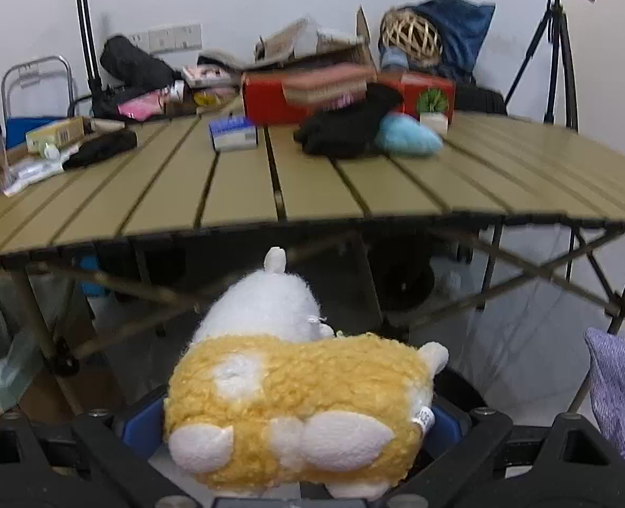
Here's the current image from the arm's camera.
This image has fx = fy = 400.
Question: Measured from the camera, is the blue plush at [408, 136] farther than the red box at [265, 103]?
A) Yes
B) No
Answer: B

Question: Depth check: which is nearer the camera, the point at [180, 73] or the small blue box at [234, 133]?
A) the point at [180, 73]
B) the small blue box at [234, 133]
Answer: B

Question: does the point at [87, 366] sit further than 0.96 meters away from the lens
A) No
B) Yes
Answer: A

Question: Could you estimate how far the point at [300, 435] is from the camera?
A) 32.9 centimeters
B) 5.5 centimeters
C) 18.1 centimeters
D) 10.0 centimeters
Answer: D

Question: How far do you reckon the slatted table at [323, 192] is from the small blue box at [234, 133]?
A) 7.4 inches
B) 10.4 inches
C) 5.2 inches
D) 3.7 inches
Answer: A

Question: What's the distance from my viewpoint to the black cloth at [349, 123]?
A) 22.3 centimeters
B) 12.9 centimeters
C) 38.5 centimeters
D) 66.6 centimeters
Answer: C

